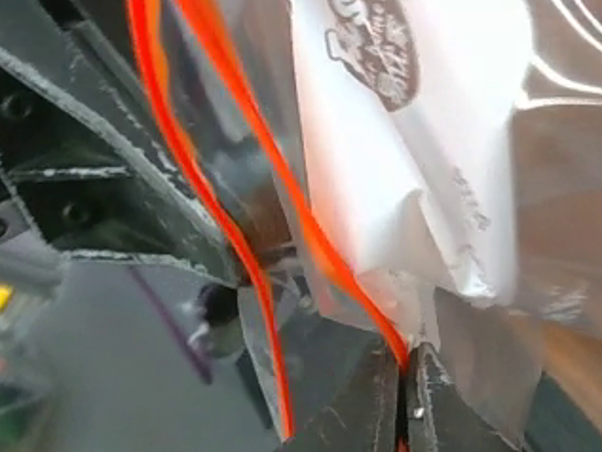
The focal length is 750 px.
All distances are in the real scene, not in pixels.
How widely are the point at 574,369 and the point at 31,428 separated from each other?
0.53 m

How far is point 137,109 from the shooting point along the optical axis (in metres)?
0.16

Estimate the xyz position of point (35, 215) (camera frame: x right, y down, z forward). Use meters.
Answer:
(-0.067, -0.002, 0.201)

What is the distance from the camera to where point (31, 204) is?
7.88 inches

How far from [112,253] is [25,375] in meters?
0.53

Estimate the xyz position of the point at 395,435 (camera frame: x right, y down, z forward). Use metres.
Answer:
(0.013, 0.028, 0.098)

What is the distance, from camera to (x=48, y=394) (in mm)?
702

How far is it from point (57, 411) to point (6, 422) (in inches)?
2.03

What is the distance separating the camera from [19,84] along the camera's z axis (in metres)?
0.20

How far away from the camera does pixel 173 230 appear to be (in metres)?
0.17

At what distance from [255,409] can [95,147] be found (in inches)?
13.79

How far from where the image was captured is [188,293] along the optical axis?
0.62m

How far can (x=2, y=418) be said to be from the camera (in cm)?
67.1

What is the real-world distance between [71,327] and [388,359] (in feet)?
2.24

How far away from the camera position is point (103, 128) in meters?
0.16

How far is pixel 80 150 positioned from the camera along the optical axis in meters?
0.19

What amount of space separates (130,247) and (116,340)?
20.36 inches

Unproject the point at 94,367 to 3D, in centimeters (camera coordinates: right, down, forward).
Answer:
(-18.4, 12.8, 70.1)
